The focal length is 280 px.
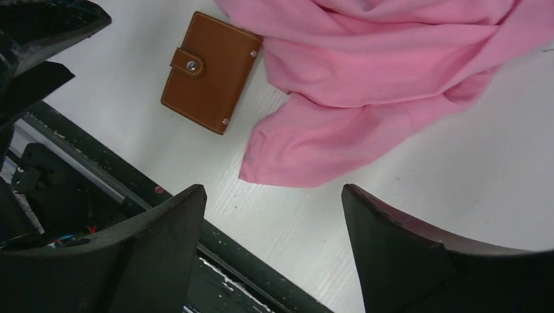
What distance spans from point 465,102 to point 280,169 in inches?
6.63

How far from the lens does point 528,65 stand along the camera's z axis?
0.236 meters

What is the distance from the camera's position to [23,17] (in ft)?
0.475

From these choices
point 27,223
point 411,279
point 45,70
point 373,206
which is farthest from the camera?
point 27,223

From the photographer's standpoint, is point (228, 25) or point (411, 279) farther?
point (228, 25)

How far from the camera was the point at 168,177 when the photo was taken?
0.322 m

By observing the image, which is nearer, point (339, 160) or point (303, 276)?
point (339, 160)

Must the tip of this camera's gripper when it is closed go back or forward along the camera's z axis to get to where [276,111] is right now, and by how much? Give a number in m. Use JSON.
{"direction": "forward", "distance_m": 0.120}

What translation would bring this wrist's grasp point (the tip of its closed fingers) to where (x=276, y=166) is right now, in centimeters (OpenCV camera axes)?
(0.2, -0.8, 13.7)

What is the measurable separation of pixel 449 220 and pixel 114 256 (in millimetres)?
280

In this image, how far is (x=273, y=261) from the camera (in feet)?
0.991

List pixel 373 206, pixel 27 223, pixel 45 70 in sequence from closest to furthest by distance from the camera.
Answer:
1. pixel 373 206
2. pixel 45 70
3. pixel 27 223

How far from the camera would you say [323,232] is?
0.288 meters

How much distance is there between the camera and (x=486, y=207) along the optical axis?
9.91 inches

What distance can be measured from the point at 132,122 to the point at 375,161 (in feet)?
0.891

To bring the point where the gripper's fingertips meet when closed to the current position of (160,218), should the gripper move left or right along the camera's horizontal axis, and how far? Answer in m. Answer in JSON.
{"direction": "left", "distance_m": 0.037}

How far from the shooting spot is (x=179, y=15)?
0.993 feet

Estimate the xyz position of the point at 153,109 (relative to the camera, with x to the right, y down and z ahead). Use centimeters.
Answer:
(-13.9, -5.4, 32.0)

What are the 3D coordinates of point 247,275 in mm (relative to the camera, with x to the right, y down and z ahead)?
(-31, 131, 312)

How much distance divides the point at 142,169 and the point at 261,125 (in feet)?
0.517

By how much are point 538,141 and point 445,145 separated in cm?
7.1

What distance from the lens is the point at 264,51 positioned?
0.275 m

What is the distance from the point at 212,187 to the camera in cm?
31.1

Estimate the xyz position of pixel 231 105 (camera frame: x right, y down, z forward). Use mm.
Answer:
(-45, -52, 286)

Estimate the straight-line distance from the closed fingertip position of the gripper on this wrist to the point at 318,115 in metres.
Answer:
0.131

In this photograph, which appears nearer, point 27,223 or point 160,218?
point 160,218

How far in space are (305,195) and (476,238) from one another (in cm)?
16.1
